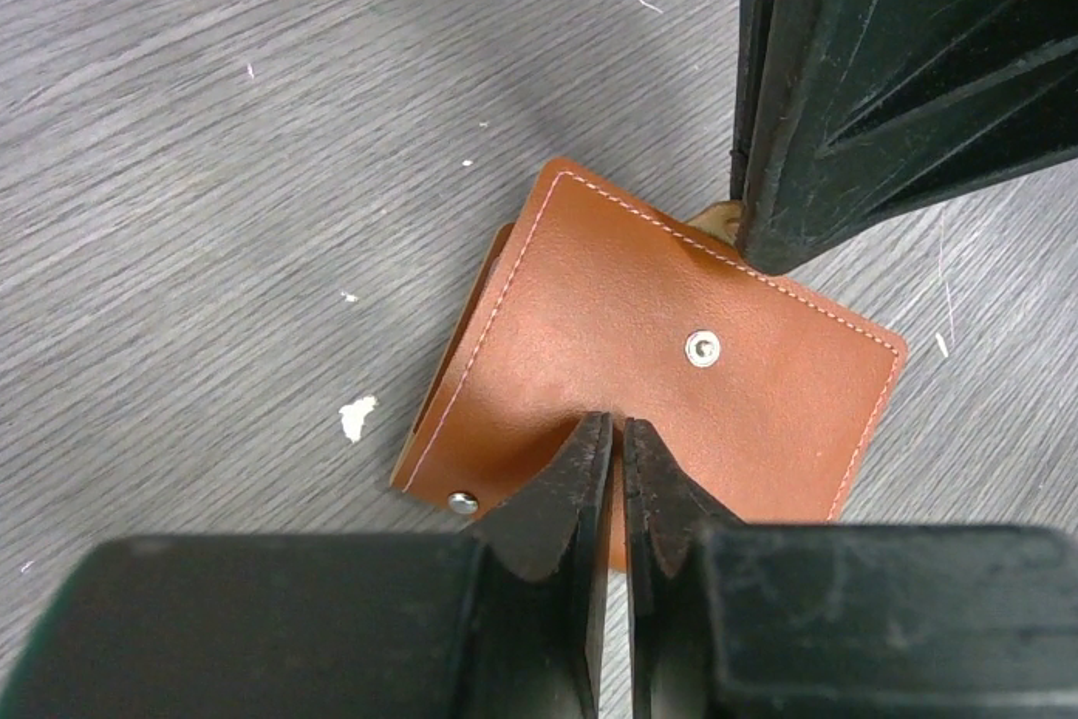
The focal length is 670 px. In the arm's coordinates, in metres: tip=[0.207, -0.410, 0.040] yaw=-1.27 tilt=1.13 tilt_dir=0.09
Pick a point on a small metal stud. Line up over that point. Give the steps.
Small metal stud: at (701, 344)
Spot straight below the gripper: (579, 439)
Error right in the image: about 0.019 m
Error up in the image: about 0.021 m
Image right, in the arm's axes = (cos(yaw), sin(yaw)) = (cos(-1.27), sin(-1.27)) = (0.296, -0.955)
Image up, in the arm's axes = (-sin(yaw), cos(yaw)) = (0.955, 0.296)
Move = error right * image right + error up * image up = 0.019 * (0.296, -0.955) + 0.021 * (0.955, 0.296) = (0.026, -0.012) m
New position = tip + move = (0.207, -0.410) + (0.026, -0.012) = (0.233, -0.422) m
Distance to move = sqrt(0.026^2 + (-0.012)^2) = 0.029 m
Lined up already (within 0.02 m)? 0.029 >= 0.02, so no
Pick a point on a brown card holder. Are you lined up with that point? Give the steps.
Brown card holder: at (605, 282)
Spot straight below the gripper: (579, 439)
Error right in the image: about -0.004 m
Error up in the image: about 0.033 m
Image right, in the arm's axes = (cos(yaw), sin(yaw)) = (cos(-1.27), sin(-1.27)) = (0.296, -0.955)
Image up, in the arm's axes = (-sin(yaw), cos(yaw)) = (0.955, 0.296)
Move = error right * image right + error up * image up = -0.004 * (0.296, -0.955) + 0.033 * (0.955, 0.296) = (0.030, 0.014) m
New position = tip + move = (0.207, -0.410) + (0.030, 0.014) = (0.237, -0.396) m
Distance to move = sqrt(0.030^2 + 0.014^2) = 0.033 m
Lined up (within 0.02 m)? 0.033 >= 0.02, so no
